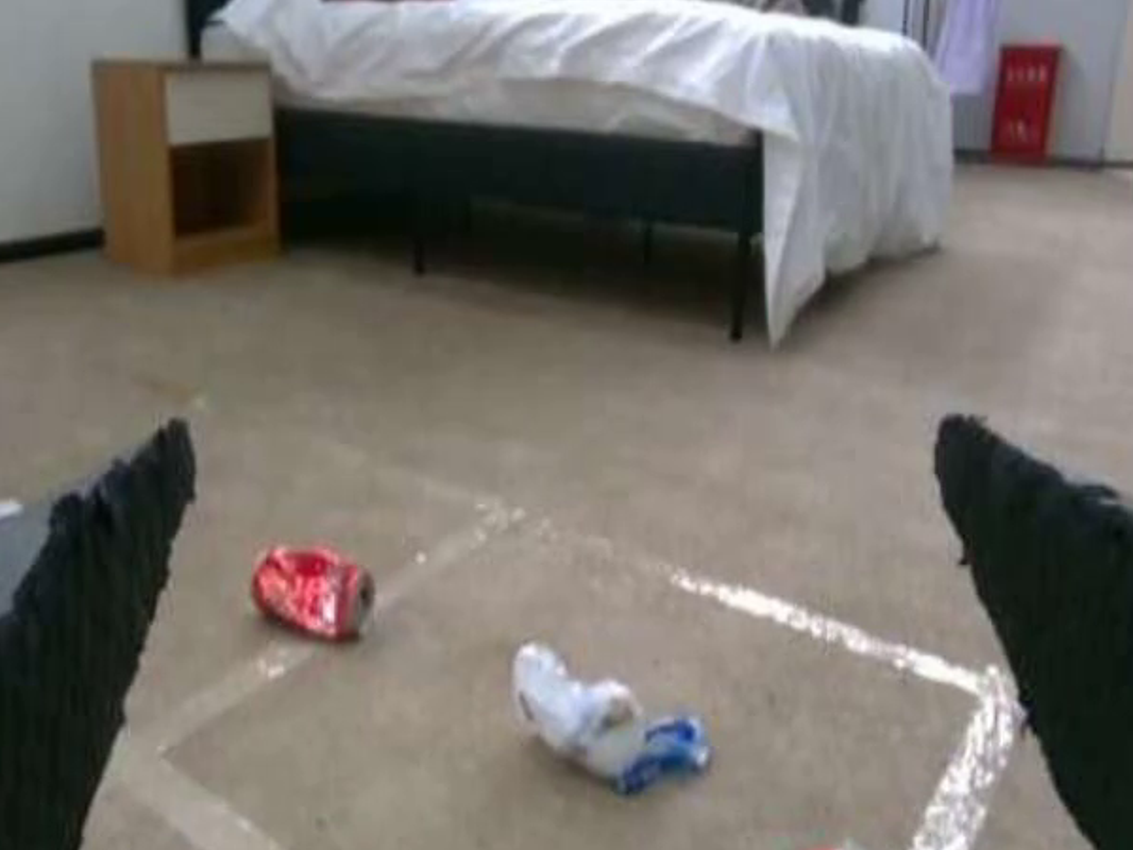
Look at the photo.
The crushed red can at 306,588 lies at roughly 103.5 centimeters from the camera.
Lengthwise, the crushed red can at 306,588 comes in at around 14.0 centimeters.
